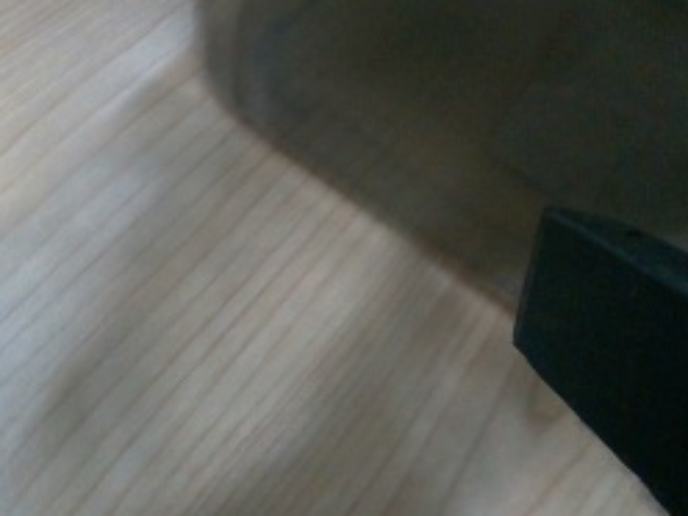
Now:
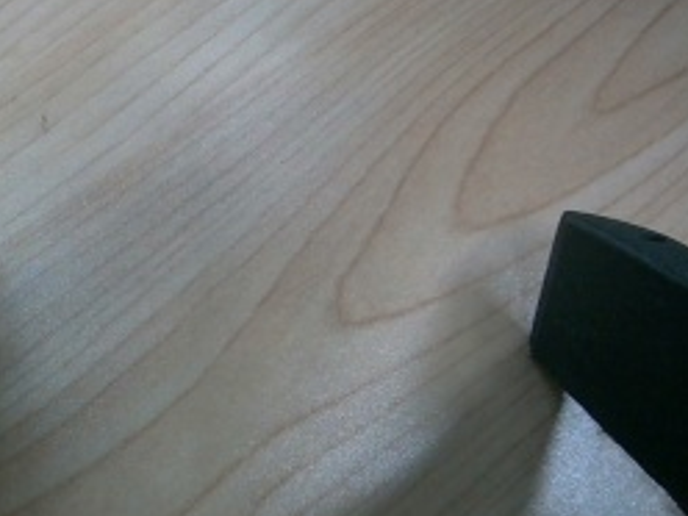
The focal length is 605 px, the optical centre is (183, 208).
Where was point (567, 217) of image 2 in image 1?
on the gripper
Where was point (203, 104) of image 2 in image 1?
out of view
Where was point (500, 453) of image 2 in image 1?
out of view
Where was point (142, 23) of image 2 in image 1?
out of view
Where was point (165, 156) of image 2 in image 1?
out of view
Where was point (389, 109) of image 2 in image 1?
out of view
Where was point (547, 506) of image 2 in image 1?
out of view
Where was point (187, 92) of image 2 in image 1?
out of view
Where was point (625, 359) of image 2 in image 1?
on the gripper
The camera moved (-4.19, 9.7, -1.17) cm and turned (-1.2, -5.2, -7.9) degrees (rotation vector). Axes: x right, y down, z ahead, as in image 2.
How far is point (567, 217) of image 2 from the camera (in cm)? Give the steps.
Match in image 1: it moves with the camera, so can't triangulate
Depth by eye ≈ 7.9 cm
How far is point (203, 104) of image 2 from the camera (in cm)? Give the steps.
Match in image 1: out of view, so can't triangulate
Depth by eye ≈ 11.4 cm
